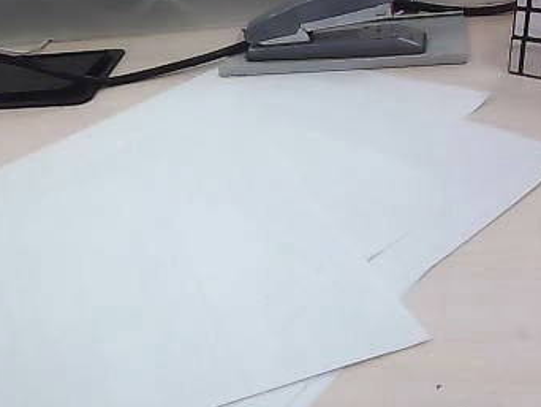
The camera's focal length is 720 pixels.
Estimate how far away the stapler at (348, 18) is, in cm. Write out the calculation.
Actual size ≈ 17.0 cm
Edge pixels: (249, 24), (461, 13)
Apparent size = √((461 − 249)² + (24 − 13)²) = 212 px
Depth = focal length × actual size ÷ apparent size = 720 × 17.0 ÷ 212 = 57.7 cm
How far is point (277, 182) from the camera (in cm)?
41.6
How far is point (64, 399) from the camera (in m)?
0.298
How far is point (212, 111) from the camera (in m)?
0.511
